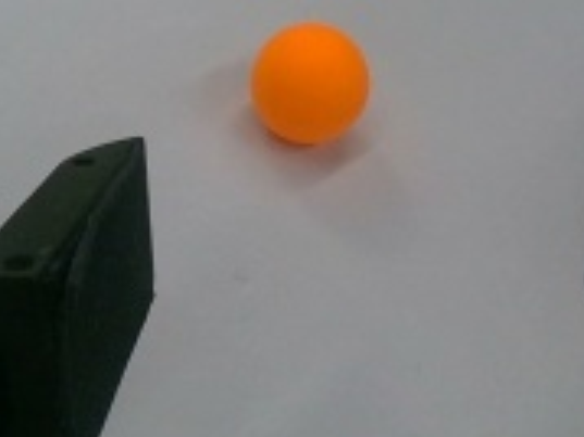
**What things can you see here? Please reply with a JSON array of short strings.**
["orange ball", "black gripper finger", "pale grey surface"]

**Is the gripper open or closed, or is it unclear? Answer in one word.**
Unclear

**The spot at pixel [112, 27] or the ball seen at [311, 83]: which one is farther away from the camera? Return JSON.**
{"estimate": "spot at pixel [112, 27]"}

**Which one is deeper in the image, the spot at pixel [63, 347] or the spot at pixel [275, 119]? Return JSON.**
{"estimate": "spot at pixel [275, 119]"}

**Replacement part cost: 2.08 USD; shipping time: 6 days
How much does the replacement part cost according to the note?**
2.08 USD

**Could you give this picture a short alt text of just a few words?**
Orange ball near a black gripper finger

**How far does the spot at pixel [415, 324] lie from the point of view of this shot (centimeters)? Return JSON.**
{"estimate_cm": 21.6}

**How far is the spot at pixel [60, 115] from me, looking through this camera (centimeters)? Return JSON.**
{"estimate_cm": 23.4}

